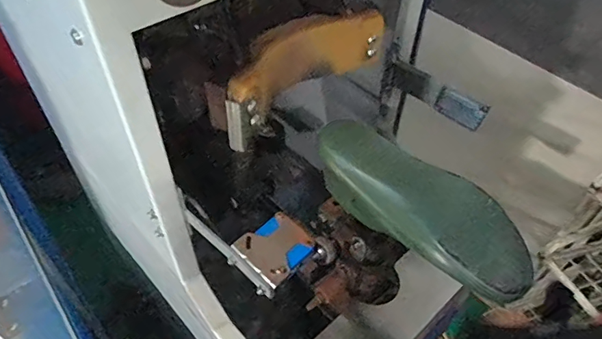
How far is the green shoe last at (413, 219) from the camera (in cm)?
44.1
